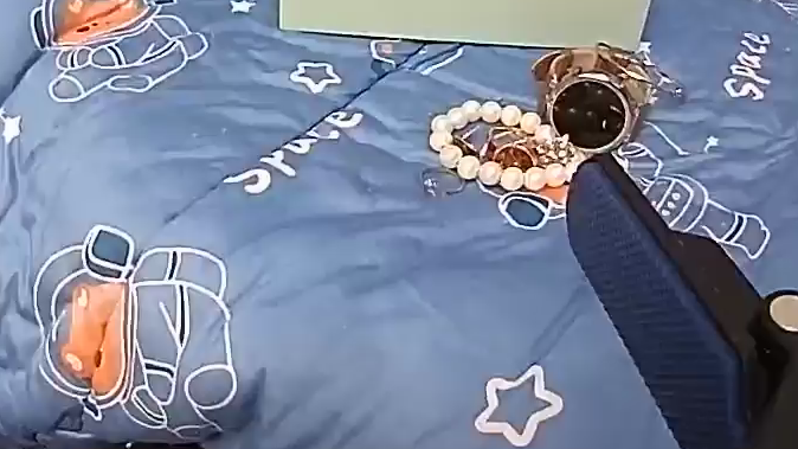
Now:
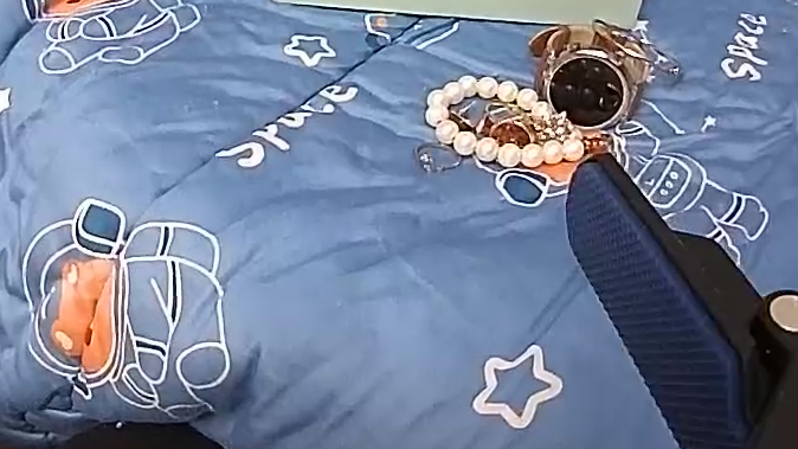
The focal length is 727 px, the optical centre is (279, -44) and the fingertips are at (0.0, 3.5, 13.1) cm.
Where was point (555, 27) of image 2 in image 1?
[559, 51]
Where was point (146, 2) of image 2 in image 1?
[154, 31]
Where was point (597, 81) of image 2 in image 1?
[599, 103]
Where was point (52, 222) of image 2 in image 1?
[63, 247]
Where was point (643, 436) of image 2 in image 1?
out of view
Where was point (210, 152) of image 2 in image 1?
[217, 178]
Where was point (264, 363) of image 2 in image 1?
[270, 384]
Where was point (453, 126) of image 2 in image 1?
[457, 150]
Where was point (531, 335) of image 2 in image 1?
[532, 356]
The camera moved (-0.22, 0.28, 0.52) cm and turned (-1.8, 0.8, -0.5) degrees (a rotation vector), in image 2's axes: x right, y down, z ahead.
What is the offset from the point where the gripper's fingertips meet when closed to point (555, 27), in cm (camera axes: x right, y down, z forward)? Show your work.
In image 1: (559, 51)
Lens distortion: too large to triangulate
Estimated depth ≈ 33.7 cm
Right of the camera ≈ 13.6 cm
Down from the camera ≈ 3.5 cm
From the fingertips = (right, down, depth) − fingertips = (13.6, 3.5, 33.7) − (0.0, 3.5, 13.1) = (13.6, 0.0, 20.6) cm
Between the fingers? no
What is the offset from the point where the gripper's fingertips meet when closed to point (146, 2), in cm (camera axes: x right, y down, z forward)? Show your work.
In image 1: (154, 31)
Lens distortion: small
With the camera's turn undone = (154, 31) rotated by (1.8, -0.8, 0.5) degrees = (143, 7)
Shift in y = 7 − 2 = 5 px, too small to triangulate
Estimated depth ≈ 35.7 cm
Right of the camera = (x − centre x) × depth ÷ focal length = (146 − 279) × 35.7 ÷ 727 = -6.5 cm
Down from the camera = (y − centre y) × depth ÷ focal length = (2 − (-44)) × 35.7 ÷ 727 = 2.3 cm
From the fingertips = (right, down, depth) − fingertips = (-6.5, 2.3, 35.7) − (0.0, 3.5, 13.1) = (-6.5, -1.2, 22.6) cm
Between the fingers? no
